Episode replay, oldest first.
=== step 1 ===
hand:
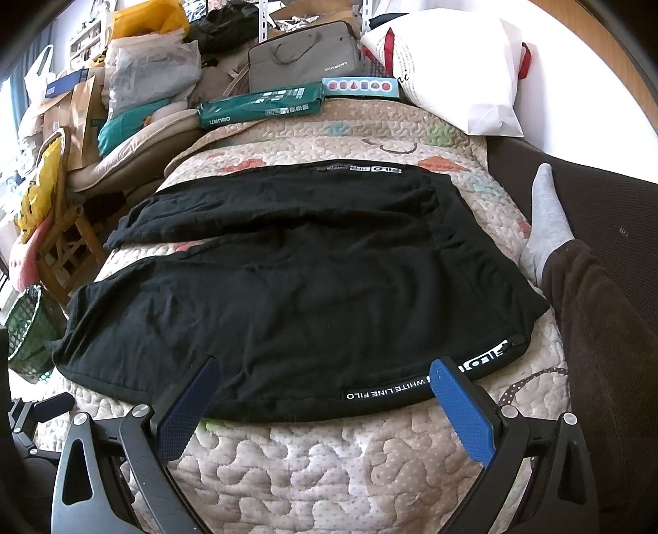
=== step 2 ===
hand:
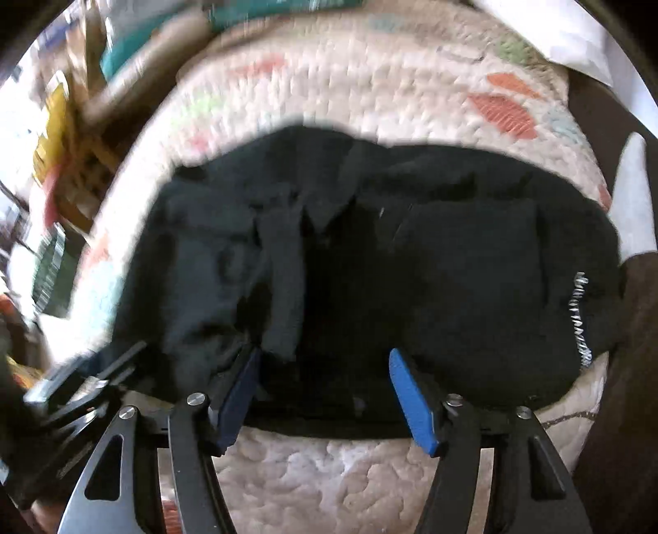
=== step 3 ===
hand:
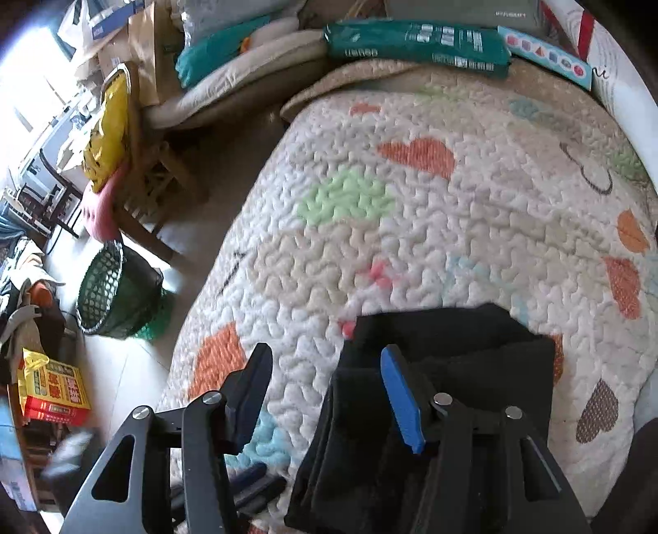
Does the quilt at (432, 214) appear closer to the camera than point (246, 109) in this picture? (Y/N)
Y

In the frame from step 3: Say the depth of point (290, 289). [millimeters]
It's roughly 237 mm from the lens.

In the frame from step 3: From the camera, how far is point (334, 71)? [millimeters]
The camera is 340 mm from point (334, 71).

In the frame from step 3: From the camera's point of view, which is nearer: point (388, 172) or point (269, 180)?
It's point (388, 172).

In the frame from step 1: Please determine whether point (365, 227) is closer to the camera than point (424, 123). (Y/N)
Y

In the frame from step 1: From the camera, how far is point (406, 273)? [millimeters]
Somewhere near 228 mm.

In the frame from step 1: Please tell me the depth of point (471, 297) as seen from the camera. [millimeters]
202 mm or so.

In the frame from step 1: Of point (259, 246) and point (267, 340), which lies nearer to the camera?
Point (267, 340) sits closer.

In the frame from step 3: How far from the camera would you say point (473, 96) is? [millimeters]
Approximately 285 mm.

